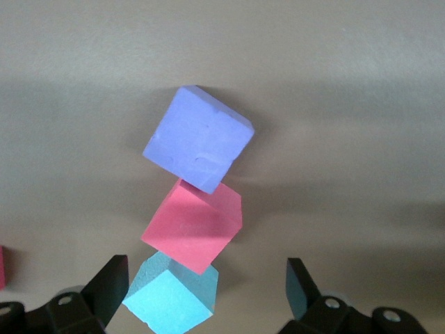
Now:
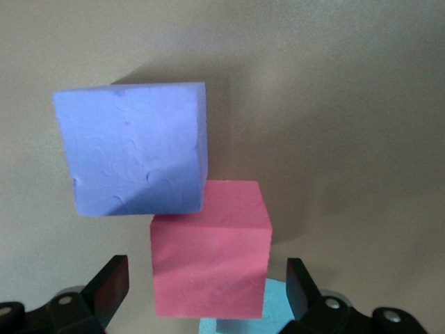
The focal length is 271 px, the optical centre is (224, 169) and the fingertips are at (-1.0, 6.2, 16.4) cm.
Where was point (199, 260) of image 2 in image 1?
[191, 219]
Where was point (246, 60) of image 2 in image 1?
[279, 125]
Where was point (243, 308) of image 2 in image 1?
[194, 262]
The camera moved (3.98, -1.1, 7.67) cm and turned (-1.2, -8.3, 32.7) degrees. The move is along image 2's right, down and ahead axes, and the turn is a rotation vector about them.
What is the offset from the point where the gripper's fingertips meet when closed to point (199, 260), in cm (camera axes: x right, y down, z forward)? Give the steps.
Same point in image 1: (191, 219)
Lens distortion: small
Corrected for the turn = (191, 219) rotated by (1.2, 8.3, -32.7) degrees = (259, 212)
Shift in x = 259 − 199 = 60 px
Pixels from centre = 259 − 224 = 35 px
Depth = (focal length × move right − pixels from centre × move ahead) ÷ shift = (271 × 3.98 − 35 × 7.67) ÷ 60 = (1078.58 − 268.45) ÷ 60 = 810.13 ÷ 60 = 13.5 cm
Right of the camera = (x − centre x) × depth ÷ focal length = (199 − 224) × 13.5 ÷ 271 = -1.2 cm
Down from the camera = (y − centre y) × depth ÷ focal length = (260 − 169) × 13.5 ÷ 271 = 4.5 cm
Offset = (right, down, depth) − fingertips = (-1.2, 4.5, 13.5) − (-1.0, 6.2, 16.4) = (-0.2, -1.7, -2.9) cm
If I closed now, would that point be between the fingertips? no
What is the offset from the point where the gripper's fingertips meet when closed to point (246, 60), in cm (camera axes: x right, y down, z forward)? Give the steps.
Same point in image 1: (279, 125)
Lens distortion: small
Corrected for the turn = (279, 125) rotated by (1.2, 8.3, -32.7) degrees = (284, 83)
Shift in x = 284 − 246 = 38 px
Pixels from centre = 284 − 224 = 60 px
Depth = (focal length × move right − pixels from centre × move ahead) ÷ shift = (271 × 3.98 − 60 × 7.67) ÷ 38 = (1078.58 − 460.2) ÷ 38 = 618.38 ÷ 38 = 16.3 cm
Right of the camera = (x − centre x) × depth ÷ focal length = (246 − 224) × 16.3 ÷ 271 = 1.3 cm
Down from the camera = (y − centre y) × depth ÷ focal length = (60 − 169) × 16.3 ÷ 271 = -6.6 cm
Offset = (right, down, depth) − fingertips = (1.3, -6.6, 16.3) − (-1.0, 6.2, 16.4) = (2.3, -12.8, -0.1) cm
If I closed now, would that point be between the fingertips? no
